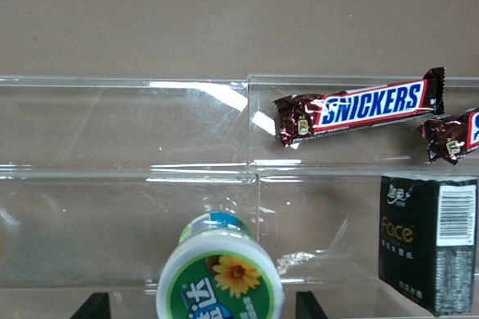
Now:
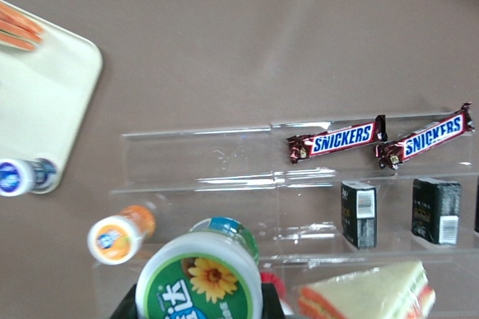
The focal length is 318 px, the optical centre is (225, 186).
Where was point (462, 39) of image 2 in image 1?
out of view
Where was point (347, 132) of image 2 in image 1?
[381, 94]
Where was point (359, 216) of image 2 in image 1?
[441, 242]
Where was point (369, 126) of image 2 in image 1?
[418, 85]
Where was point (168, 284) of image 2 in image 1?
moved
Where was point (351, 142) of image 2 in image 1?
[387, 112]
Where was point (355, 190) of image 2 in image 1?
[436, 184]
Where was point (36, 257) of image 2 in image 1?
out of view
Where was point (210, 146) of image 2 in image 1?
[137, 111]
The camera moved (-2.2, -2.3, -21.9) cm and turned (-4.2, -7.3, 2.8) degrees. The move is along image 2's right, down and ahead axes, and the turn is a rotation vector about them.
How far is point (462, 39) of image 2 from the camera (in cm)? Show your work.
Same point in image 1: out of view, so can't triangulate
Estimated depth ≈ 46.2 cm
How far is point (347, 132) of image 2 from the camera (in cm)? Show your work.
Same point in image 1: (381, 94)
Lens distortion: small
Corrected for the turn = (381, 94) rotated by (4.2, 7.3, -2.8) degrees = (434, 51)
Shift in x = 434 - 347 = 87 px
Pixels from centre = 434 - 225 = 209 px
Depth = (focal length · move right - pixels from centre · move ahead) / shift = (318 · (-2.2) - 209 · (-21.9)) / 87 = (-699.6 - (-4577.1)) / 87 = 3877.5 / 87 = 44.6 cm
